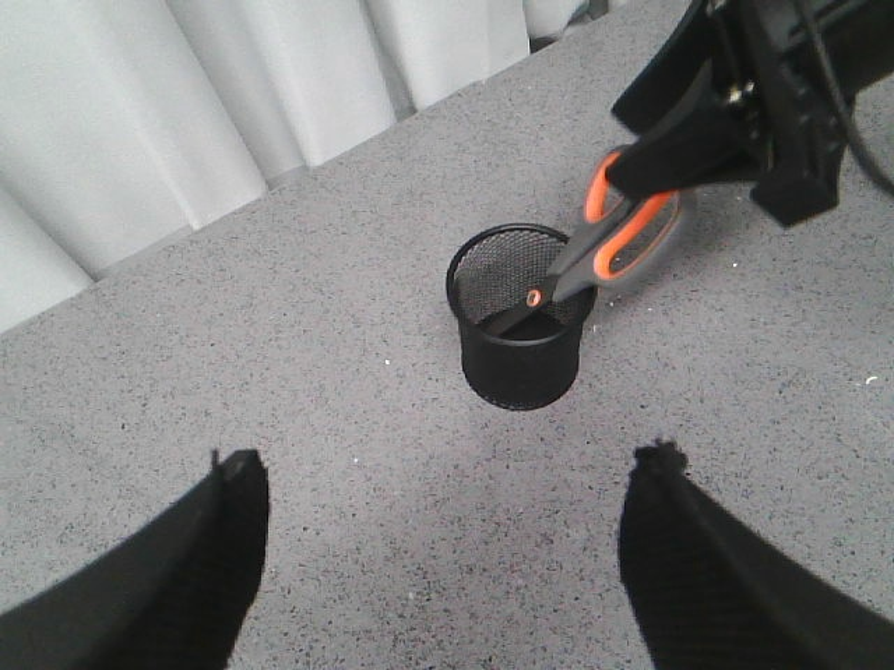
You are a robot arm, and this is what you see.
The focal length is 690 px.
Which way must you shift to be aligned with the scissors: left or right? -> right
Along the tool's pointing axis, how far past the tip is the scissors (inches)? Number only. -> 10.7
